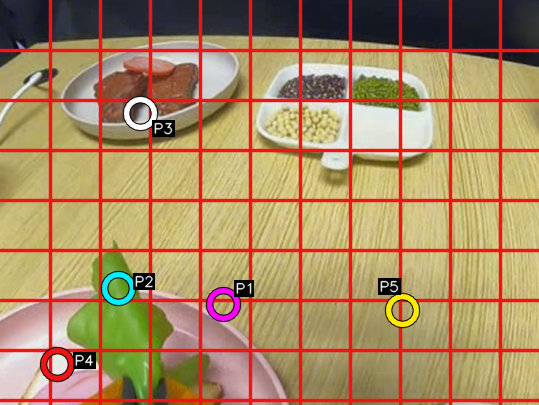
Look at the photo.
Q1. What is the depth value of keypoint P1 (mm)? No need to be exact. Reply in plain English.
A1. It's 272 millimeters away.

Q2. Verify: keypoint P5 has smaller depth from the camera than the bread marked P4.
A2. no

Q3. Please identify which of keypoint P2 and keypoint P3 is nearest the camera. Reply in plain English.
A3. Pretty sure it's keypoint P2.

